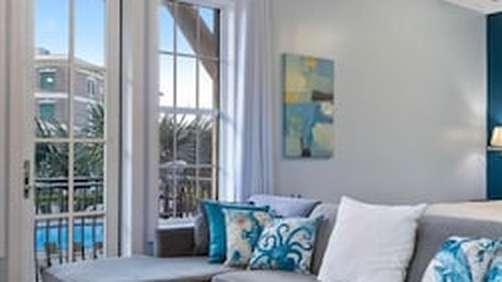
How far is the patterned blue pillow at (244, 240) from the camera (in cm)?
348.2
